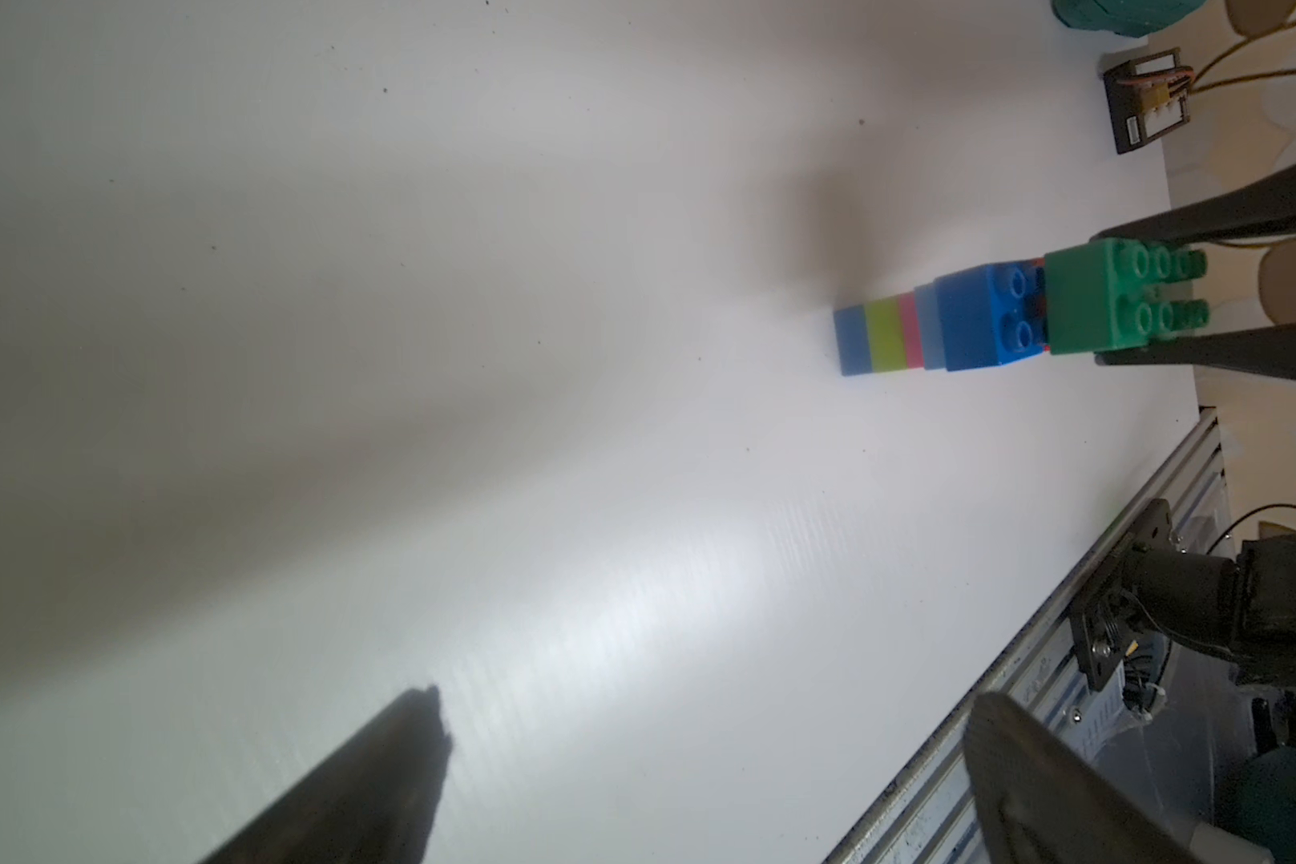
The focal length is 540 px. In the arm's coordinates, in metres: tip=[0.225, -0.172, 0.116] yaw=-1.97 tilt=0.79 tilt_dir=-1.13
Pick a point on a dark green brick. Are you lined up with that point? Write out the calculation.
Dark green brick: at (1097, 300)
Spot straight below the gripper: (532, 597)
Gap right in the image ~ 0.145 m
Gap up in the image ~ 0.091 m
Image right, in the arm's axes = (cos(yaw), sin(yaw)) = (cos(-1.97), sin(-1.97)) = (-0.389, -0.921)
Image up, in the arm's axes = (-sin(yaw), cos(yaw)) = (0.921, -0.389)
Move = gap right * image right + gap up * image up = 0.145 * (-0.389, -0.921) + 0.091 * (0.921, -0.389) = (0.027, -0.169) m
Goal = tip + move = (0.225, -0.172) + (0.027, -0.169) = (0.252, -0.341) m
Distance to move = sqrt(0.027**2 + (-0.169)**2) = 0.171 m
Lined up (within 0.02 m)? 0.171 >= 0.02, so no
